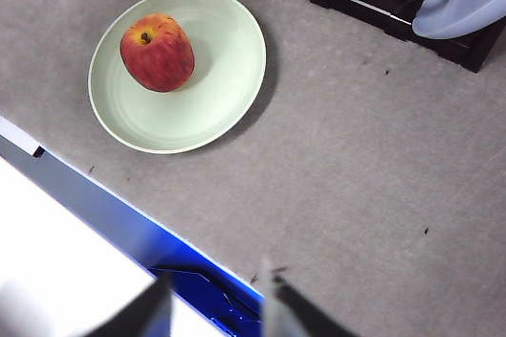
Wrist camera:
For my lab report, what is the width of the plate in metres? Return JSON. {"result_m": 0.200}
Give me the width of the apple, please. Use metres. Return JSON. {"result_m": 0.068}
